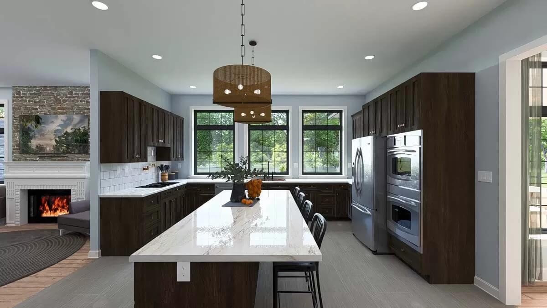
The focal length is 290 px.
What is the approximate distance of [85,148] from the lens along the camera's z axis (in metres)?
6.08

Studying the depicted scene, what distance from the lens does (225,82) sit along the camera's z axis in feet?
7.80

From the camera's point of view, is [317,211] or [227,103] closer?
[227,103]

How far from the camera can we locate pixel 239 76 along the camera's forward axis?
2.34 meters

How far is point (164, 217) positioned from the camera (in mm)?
5008

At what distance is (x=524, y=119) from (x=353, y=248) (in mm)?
2746

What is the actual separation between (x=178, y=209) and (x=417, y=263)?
166 inches

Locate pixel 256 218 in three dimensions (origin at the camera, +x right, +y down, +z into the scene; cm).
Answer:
(-15, 57, 260)

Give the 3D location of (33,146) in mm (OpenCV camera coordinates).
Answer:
(-4949, -150, 6062)

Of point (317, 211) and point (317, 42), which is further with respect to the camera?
point (317, 211)

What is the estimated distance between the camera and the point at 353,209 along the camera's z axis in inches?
209

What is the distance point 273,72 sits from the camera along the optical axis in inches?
201

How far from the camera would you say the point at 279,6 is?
9.40 feet

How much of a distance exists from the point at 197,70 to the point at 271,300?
376cm

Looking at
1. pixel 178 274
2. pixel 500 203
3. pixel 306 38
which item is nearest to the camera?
pixel 178 274

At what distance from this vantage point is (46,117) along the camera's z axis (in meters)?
6.06

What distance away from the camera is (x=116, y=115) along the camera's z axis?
410cm

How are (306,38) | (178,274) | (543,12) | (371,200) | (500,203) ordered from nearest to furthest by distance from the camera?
(178,274), (543,12), (500,203), (306,38), (371,200)

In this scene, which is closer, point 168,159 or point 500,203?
point 500,203

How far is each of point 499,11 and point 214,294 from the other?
140 inches

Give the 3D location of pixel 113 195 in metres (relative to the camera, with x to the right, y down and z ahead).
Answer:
(-2.22, 0.57, 4.09)

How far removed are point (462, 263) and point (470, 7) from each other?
2645 mm

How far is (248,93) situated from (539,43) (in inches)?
95.4
